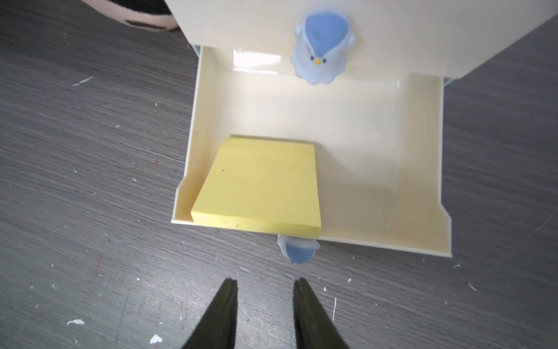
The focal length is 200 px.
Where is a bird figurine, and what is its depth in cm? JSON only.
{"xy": [326, 39], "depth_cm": 8.8}
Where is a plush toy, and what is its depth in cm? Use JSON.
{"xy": [148, 15], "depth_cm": 14.5}
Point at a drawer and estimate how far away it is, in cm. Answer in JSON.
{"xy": [370, 124], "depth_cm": 17.1}
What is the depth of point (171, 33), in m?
0.200
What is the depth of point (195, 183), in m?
0.143
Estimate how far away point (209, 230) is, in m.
0.173
